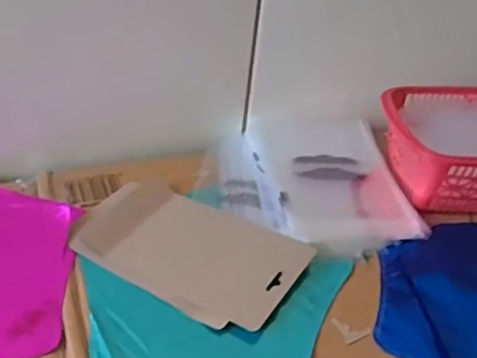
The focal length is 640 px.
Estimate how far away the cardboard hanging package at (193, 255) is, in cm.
56.8
